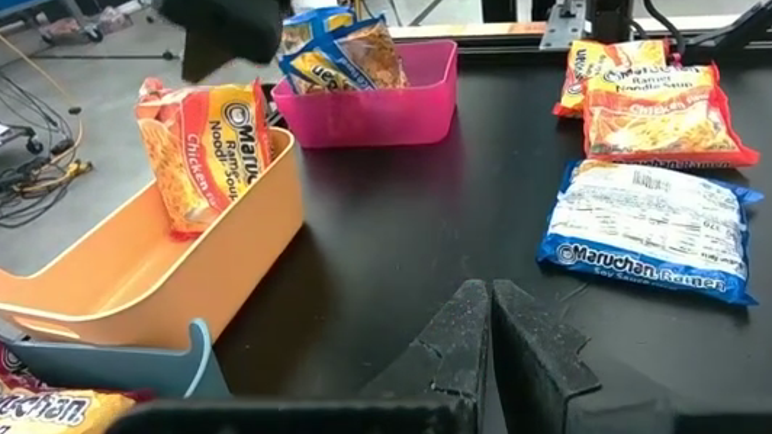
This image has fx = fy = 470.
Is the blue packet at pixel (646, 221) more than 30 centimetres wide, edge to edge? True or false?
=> false
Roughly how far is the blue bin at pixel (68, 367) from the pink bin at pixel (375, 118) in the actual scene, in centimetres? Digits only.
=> 31.8
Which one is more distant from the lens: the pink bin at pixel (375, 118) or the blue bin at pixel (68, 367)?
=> pink bin
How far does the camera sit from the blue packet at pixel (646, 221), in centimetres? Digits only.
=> 32.5
